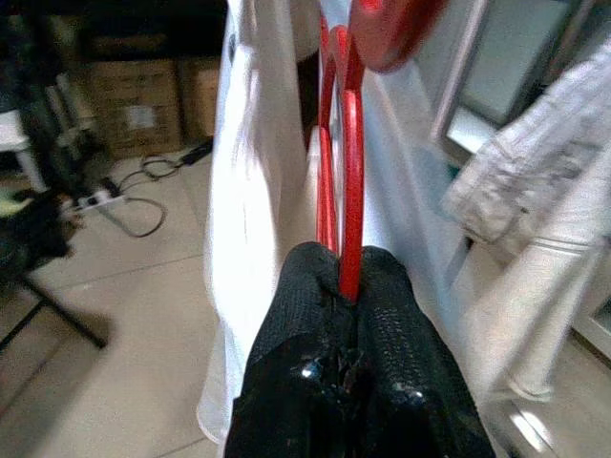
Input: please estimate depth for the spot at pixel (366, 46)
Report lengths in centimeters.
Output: 6.3 cm
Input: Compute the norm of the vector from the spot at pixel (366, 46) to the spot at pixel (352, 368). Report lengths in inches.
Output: 2.1 in
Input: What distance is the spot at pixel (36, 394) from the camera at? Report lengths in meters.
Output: 0.849 m
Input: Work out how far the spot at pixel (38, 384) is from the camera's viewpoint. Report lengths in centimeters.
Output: 86.0 cm
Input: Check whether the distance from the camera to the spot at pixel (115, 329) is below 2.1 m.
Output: yes
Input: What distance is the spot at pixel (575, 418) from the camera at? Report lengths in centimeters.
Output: 89.5 cm
